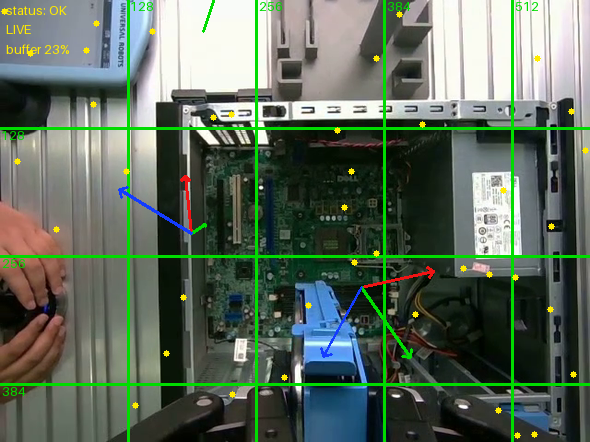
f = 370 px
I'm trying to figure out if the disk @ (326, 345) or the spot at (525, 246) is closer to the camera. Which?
disk @ (326, 345)
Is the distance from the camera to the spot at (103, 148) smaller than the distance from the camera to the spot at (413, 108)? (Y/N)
N
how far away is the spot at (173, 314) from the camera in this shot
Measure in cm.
30.5
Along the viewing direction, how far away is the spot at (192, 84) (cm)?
47.8
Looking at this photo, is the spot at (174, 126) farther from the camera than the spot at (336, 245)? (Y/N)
N
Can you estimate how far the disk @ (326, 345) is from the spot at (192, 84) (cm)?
44.4
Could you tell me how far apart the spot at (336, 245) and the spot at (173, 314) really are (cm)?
22.6
